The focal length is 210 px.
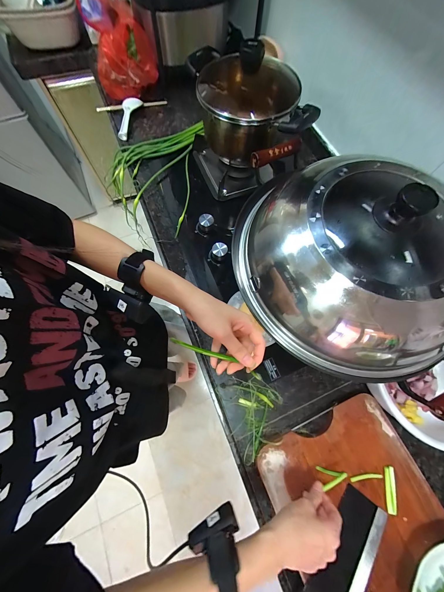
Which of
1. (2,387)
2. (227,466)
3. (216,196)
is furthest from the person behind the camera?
(227,466)

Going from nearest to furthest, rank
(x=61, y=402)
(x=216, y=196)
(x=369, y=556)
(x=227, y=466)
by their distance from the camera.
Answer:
1. (x=61, y=402)
2. (x=369, y=556)
3. (x=216, y=196)
4. (x=227, y=466)

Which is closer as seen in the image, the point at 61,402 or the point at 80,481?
the point at 61,402

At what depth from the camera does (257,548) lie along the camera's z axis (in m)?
0.256

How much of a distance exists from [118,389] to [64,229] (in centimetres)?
25.1

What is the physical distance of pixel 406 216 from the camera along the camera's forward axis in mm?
263

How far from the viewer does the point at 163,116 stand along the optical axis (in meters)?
0.706

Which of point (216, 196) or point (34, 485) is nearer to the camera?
point (34, 485)

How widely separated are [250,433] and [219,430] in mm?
781

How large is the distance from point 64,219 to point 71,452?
0.935 ft

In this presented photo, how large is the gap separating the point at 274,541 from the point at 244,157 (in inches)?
26.93

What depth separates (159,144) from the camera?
2.128 feet

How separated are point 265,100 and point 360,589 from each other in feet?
3.087

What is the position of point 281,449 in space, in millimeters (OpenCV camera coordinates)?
(115, 293, 406)

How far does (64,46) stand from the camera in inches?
31.61

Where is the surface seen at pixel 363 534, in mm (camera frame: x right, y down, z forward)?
(250, 420, 375)

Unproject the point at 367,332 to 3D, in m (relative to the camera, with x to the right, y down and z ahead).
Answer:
(0.207, 0.052, 0.304)

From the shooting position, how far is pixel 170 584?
23.0 cm

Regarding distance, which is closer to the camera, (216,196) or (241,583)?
(241,583)

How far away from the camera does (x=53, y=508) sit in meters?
0.213

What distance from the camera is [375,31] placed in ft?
1.375

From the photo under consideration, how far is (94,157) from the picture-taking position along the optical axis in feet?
3.807

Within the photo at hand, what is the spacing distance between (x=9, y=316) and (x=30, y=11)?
125.9 cm
